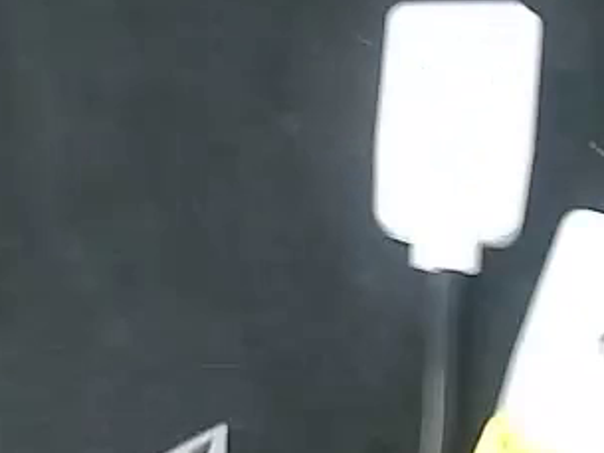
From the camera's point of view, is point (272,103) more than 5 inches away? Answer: Yes.
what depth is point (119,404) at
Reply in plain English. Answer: Point (119,404) lies at roughly 21.1 centimeters from the camera.
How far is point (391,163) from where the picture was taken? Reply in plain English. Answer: The distance between the lens and point (391,163) is 19.8 centimeters.
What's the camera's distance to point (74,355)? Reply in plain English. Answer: Measured from the camera, point (74,355) is 21.6 centimeters away.
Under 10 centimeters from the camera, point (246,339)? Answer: No.
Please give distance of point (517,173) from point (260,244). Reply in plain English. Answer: In the real scene, point (517,173) and point (260,244) are separated by 6.2 centimeters, point to point.
